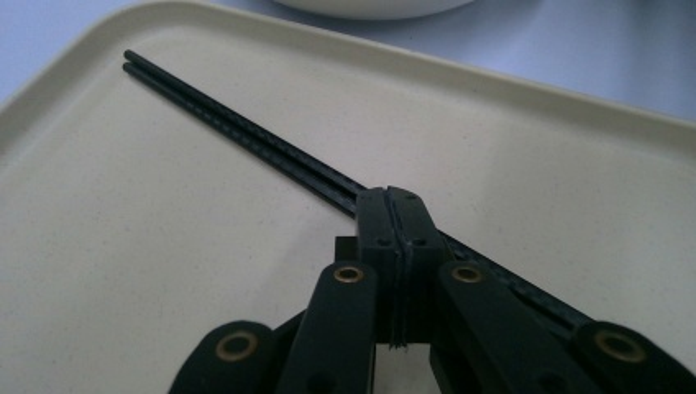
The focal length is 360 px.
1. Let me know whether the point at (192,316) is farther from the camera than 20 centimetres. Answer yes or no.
no
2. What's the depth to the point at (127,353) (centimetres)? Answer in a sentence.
The point at (127,353) sits about 10.1 centimetres away.
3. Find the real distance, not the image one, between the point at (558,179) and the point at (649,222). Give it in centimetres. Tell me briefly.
roughly 2.9 centimetres
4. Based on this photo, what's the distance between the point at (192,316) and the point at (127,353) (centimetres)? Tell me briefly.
Around 2.0 centimetres.
